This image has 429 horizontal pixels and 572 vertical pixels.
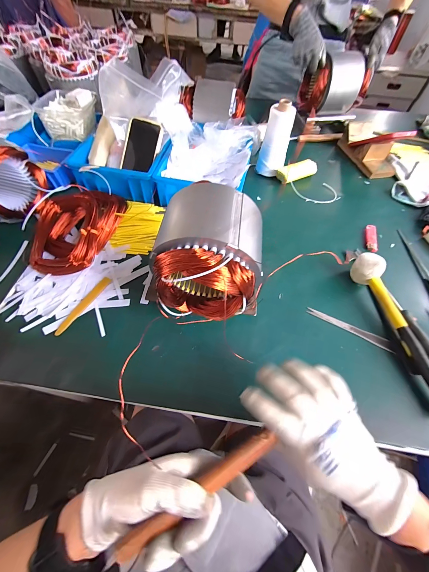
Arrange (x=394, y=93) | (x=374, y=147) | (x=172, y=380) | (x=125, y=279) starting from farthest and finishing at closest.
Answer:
(x=394, y=93) → (x=374, y=147) → (x=125, y=279) → (x=172, y=380)

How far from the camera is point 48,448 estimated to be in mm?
944

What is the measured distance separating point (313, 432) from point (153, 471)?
16.7 cm

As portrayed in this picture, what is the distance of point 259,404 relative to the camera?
0.838 ft

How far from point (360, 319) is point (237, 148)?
1.609 ft

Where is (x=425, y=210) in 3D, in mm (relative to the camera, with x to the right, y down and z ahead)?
(558, -201, 613)

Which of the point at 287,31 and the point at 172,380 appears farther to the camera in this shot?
the point at 287,31

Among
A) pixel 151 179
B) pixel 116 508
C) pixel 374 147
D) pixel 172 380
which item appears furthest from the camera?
pixel 374 147

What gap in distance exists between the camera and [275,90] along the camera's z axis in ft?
3.212

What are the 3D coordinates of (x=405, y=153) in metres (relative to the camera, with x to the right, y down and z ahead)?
(0.620, -0.432, 0.752)

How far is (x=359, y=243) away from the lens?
0.543 m

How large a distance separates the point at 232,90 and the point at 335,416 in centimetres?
77.2

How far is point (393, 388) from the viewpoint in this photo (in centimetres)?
38.7

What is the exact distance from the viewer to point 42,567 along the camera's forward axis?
220 mm

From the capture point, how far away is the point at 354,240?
0.551m

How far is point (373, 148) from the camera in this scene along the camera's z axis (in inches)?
26.72

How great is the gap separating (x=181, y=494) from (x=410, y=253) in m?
0.632

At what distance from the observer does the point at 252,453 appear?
0.813ft

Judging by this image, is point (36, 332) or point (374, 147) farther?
point (374, 147)

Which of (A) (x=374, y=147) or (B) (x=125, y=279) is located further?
(A) (x=374, y=147)

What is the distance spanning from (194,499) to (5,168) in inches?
24.34

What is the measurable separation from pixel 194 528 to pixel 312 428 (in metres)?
0.146

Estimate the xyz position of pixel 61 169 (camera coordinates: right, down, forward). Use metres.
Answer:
(-0.358, -0.273, 0.541)
